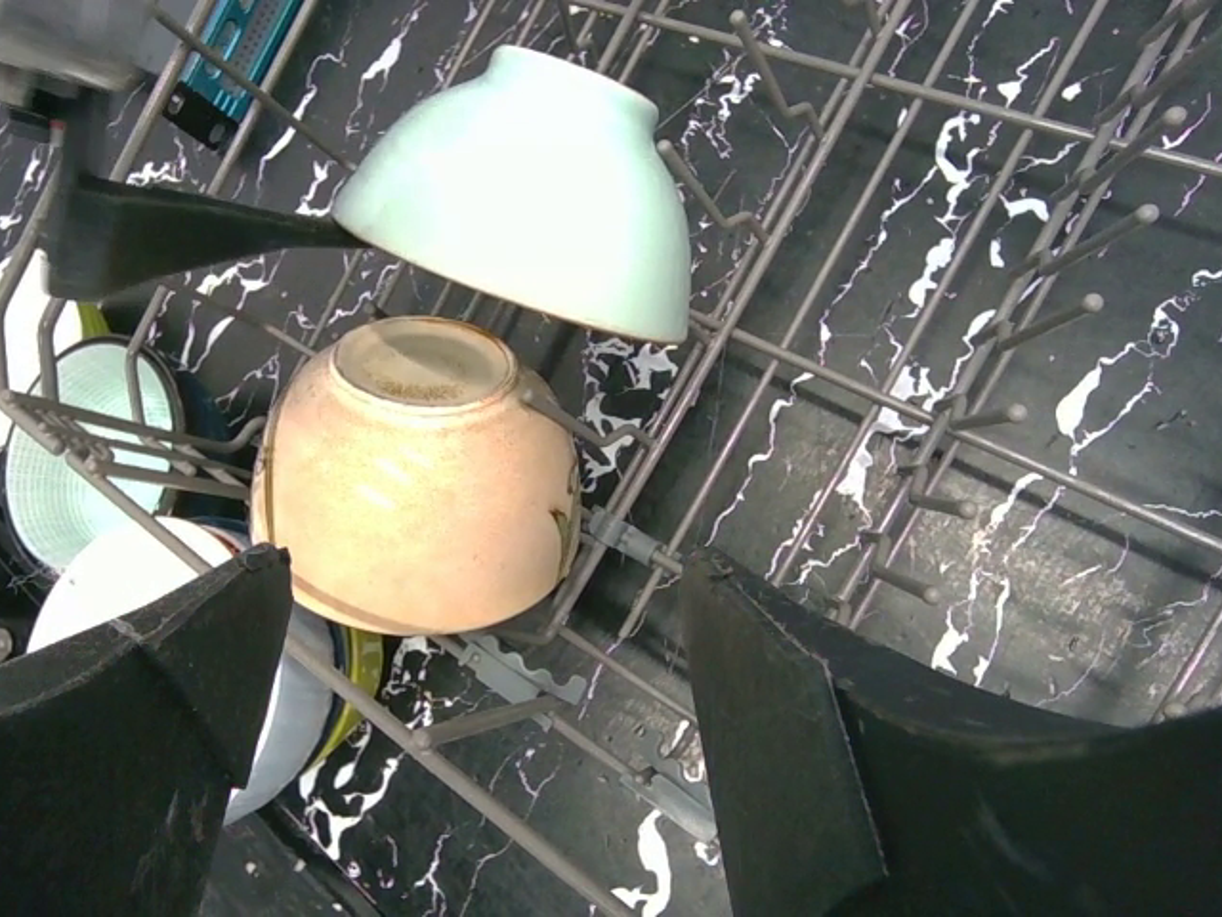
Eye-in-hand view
depth reading for the peach-tan bowl seen at (417, 472): 23.7 cm
the peach-tan bowl seen at (417, 472) est. width: 10.2 cm
